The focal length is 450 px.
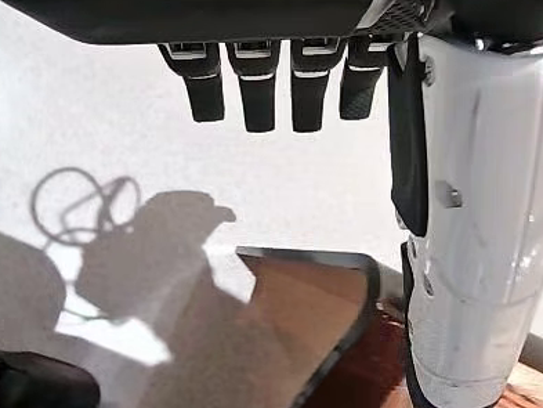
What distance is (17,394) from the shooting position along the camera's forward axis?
39.6 cm

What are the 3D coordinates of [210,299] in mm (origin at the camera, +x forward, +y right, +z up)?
(513, -67, -105)

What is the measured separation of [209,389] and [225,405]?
2.5 cm

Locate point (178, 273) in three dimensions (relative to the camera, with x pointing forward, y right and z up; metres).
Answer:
(0.508, -0.102, -0.076)

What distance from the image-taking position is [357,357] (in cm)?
21.9

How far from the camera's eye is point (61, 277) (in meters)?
0.467

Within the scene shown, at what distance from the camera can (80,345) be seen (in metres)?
0.459

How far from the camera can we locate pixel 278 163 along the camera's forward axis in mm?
586

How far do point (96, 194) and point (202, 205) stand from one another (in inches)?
4.66

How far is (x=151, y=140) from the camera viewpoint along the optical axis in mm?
533

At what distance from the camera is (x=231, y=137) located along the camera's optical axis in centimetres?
57.1

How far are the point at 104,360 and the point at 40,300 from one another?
86 millimetres

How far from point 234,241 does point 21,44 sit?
337 millimetres

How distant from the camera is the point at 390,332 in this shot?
213mm

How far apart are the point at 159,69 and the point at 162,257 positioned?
0.237 metres

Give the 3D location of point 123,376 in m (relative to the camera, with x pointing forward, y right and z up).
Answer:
(0.465, -0.146, -0.169)

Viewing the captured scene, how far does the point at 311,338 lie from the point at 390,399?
1.063ft

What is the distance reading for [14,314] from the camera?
1.464 feet
